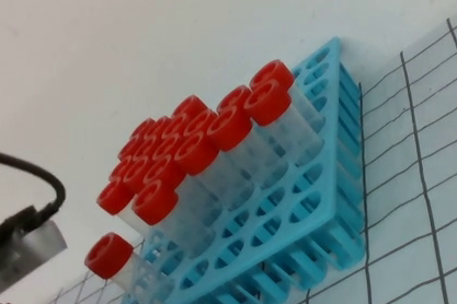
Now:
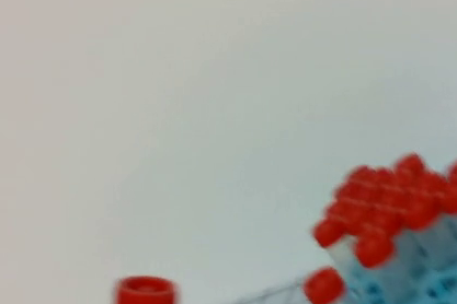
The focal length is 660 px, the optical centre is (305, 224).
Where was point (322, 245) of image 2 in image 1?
[112, 212]
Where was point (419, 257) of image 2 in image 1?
[212, 202]
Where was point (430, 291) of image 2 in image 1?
[225, 232]
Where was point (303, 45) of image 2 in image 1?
[46, 1]
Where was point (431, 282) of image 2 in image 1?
[226, 223]
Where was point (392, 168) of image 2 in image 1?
[171, 116]
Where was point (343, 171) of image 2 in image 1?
[131, 130]
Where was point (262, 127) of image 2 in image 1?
[29, 100]
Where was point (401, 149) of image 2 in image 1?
[184, 95]
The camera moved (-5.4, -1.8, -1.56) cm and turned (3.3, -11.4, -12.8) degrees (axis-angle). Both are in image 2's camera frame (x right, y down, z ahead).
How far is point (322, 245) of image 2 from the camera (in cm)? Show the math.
Same point in image 1: (112, 212)
Lens distortion: small
Corrected for the turn = (112, 212) rotated by (-3.3, 11.4, 12.8) degrees = (250, 223)
Shift in x = 250 − 322 = -72 px
Pixels from centre = 250 − 305 = -55 px
Depth = (focal length × move right − pixels from centre × move ahead) ÷ shift = (660 × (-5.4) − (-55) × (-1.56)) ÷ (-72) = (-3564 − 85.8) ÷ (-72) = -3649.8 ÷ (-72) = 50.7 cm
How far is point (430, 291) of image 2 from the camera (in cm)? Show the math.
Same point in image 1: (225, 232)
Lens distortion: small
Corrected for the turn = (225, 232) rotated by (-3.3, 11.4, 12.8) degrees = (352, 267)
Shift in x = 352 − 430 = -78 px
Pixels from centre = 352 − 305 = 47 px
Depth = (focal length × move right − pixels from centre × move ahead) ÷ shift = (660 × (-5.4) − 47 × (-1.56)) ÷ (-78) = (-3564 − (-73.32)) ÷ (-78) = -3490.68 ÷ (-78) = 44.8 cm
